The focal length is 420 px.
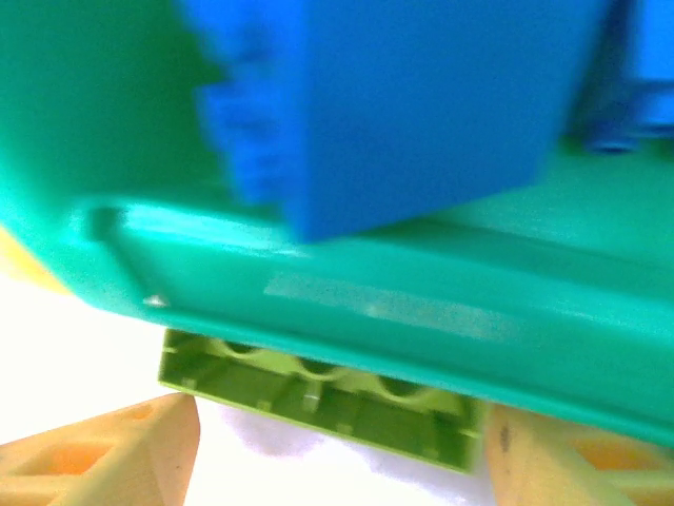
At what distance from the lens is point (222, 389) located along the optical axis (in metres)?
0.085

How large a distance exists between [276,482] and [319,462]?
1.3cm

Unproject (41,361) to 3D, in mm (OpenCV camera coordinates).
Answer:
(-83, 29, 115)

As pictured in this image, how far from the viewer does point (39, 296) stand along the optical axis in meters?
0.114

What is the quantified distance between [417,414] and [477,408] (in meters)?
0.014

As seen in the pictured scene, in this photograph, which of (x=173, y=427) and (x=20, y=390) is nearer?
(x=173, y=427)

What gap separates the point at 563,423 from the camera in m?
0.073

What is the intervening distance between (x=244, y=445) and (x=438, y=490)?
0.049m

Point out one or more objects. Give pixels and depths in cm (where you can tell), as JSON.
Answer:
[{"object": "lime brick", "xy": [317, 407], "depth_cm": 8.4}, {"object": "blue brick", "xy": [420, 104]}]

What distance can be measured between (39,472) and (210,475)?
51 millimetres

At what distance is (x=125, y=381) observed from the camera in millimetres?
111

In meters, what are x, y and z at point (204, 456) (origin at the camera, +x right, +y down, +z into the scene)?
(-0.035, 0.052, 0.108)

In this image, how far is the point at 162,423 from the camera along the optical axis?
7.7 centimetres

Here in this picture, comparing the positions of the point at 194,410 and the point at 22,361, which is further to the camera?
the point at 22,361

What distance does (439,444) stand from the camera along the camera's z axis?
3.14 inches

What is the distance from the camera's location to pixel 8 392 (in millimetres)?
118

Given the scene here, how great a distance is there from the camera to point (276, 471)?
10.5 cm
